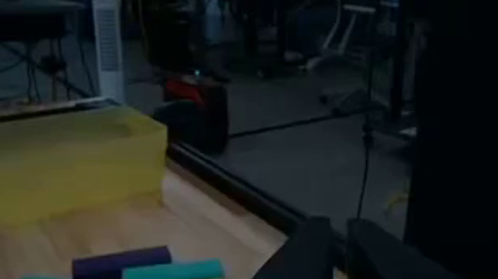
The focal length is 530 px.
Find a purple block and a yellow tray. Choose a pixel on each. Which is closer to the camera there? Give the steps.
Purple block: at (97, 270), depth ≈ 40.5 cm
Yellow tray: at (57, 163), depth ≈ 49.7 cm
Compare the depths: 40.5 < 49.7
Closer: purple block
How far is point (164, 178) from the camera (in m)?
0.610
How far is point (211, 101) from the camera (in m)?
2.879
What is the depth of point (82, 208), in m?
0.526
